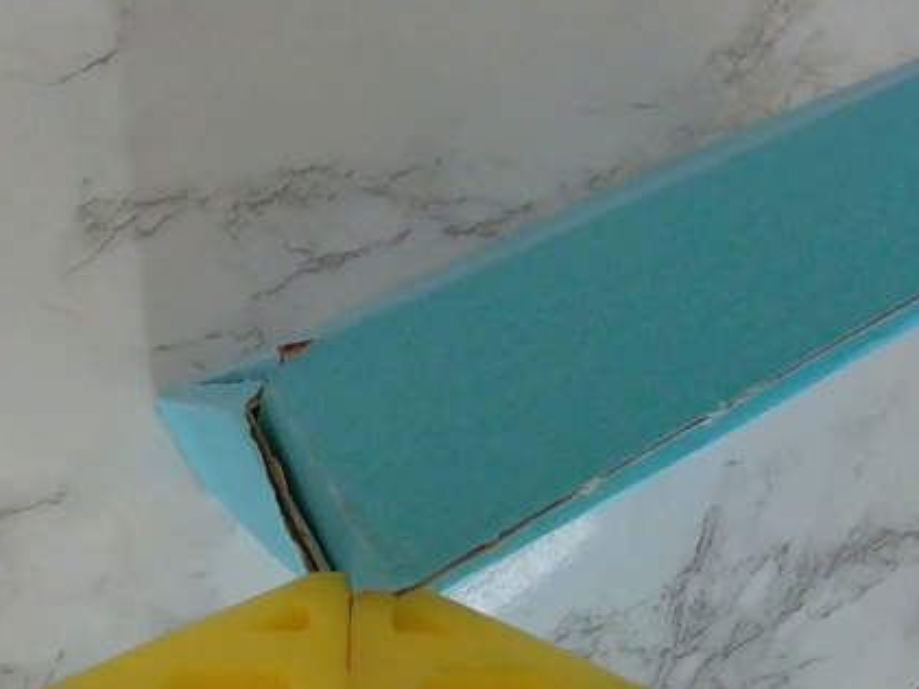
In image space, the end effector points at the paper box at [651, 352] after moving up.
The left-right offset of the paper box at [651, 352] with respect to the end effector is 3.4 centimetres to the right.
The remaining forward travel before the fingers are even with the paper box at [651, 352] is 1.8 centimetres.
